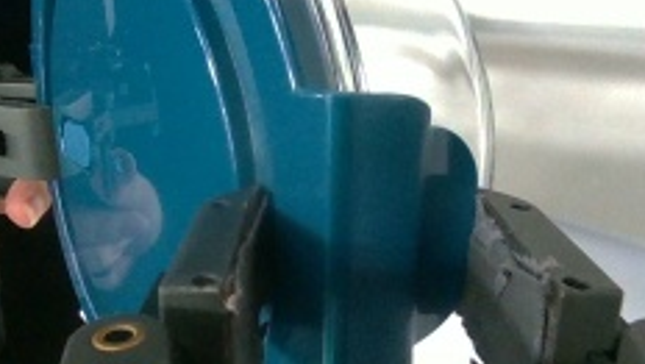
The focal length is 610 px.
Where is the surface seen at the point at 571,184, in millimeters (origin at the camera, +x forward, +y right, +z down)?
(314, 127, 2)

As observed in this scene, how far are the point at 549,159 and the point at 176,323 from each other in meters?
0.296

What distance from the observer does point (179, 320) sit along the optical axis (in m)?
0.066

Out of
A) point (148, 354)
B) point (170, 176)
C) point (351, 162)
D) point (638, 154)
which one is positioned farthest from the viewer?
point (638, 154)

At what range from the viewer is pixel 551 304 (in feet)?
0.235

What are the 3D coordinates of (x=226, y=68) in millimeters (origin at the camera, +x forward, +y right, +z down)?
(106, -17, -20)

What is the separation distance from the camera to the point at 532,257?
0.078 m

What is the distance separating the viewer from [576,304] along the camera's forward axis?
0.070m

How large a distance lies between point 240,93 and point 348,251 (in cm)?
3.6

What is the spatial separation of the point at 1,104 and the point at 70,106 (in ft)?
0.071

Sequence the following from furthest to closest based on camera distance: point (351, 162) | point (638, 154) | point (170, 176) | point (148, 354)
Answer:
point (638, 154)
point (170, 176)
point (351, 162)
point (148, 354)

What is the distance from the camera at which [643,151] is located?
0.971 feet

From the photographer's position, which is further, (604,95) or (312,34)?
(604,95)

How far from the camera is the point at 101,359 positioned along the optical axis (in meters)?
0.060

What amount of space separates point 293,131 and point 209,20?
0.032m

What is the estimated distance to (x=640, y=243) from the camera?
28.3 centimetres

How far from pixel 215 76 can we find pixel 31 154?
0.116m

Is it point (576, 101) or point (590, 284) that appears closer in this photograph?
point (590, 284)

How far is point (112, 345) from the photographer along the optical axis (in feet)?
0.205

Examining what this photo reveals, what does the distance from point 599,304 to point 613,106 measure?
275 millimetres

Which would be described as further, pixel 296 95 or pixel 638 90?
pixel 638 90

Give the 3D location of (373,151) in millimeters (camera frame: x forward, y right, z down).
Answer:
(86, 7, -4)

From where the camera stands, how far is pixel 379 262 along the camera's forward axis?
8.9 cm
